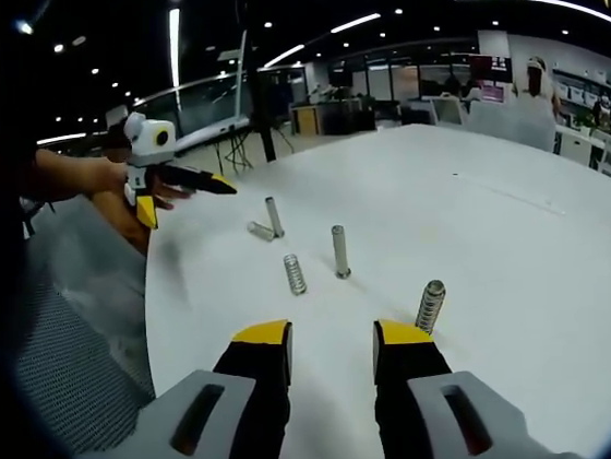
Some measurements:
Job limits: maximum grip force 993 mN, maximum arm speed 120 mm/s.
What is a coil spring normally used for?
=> It stores energy when squeezed or stretched and pushes or pulls back.
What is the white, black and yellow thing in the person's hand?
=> A hand-held gripper
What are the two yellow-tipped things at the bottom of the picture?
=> The gripper's fingers
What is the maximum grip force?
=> 993 mN
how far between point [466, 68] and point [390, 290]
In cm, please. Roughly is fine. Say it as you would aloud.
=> five hundred sixty centimetres
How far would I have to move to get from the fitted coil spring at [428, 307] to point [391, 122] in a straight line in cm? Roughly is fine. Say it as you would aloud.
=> five hundred sixty-two centimetres
